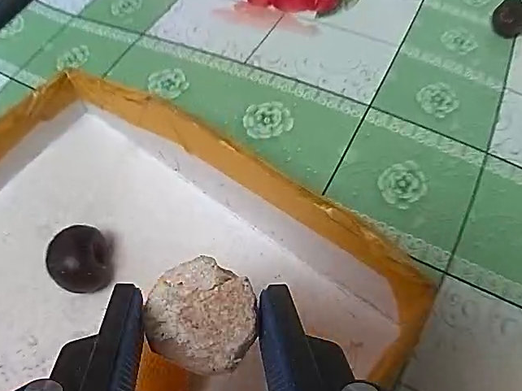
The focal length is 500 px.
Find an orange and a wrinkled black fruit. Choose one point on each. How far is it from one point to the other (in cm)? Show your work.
Orange: pixel (159, 384), depth ≈ 14.6 cm
Wrinkled black fruit: pixel (78, 256), depth ≈ 18.1 cm
Gap in the image plane ≈ 4.7 cm
Depth gap = 18.1 − 14.6 = 3.5 cm
Straight-line distance = √(gap in the image plane² + depth gap²) = √(4.7² + 3.5²) = 5.9 cm
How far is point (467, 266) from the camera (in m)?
0.166
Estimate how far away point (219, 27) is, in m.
0.269
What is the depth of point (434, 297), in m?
0.124
